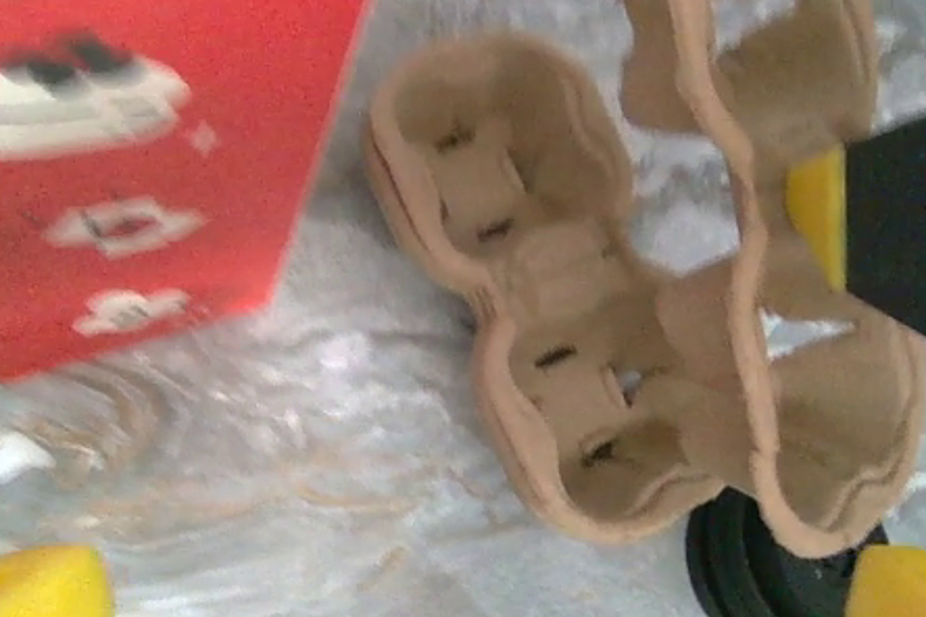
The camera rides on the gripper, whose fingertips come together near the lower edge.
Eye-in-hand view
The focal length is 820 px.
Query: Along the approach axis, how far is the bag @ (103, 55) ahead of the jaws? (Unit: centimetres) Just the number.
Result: 7.0
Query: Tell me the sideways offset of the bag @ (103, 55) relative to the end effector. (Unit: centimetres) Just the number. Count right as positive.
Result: -6.3
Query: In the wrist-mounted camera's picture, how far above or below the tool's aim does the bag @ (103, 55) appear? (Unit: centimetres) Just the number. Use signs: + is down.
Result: -4.8
